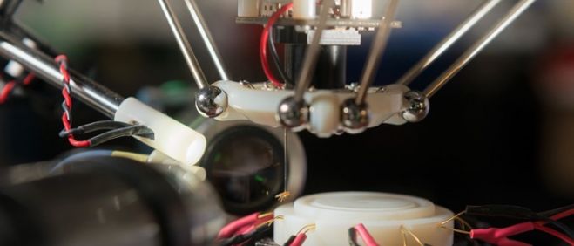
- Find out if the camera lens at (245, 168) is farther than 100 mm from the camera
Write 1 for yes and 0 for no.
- 1
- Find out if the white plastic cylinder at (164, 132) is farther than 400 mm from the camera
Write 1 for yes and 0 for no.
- 0
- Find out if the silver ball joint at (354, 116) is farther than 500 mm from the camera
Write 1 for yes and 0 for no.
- 0
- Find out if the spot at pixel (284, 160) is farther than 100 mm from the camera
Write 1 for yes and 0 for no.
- 1
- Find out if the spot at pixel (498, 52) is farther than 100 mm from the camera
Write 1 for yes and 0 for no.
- 1
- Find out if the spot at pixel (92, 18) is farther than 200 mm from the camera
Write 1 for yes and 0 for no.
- 1
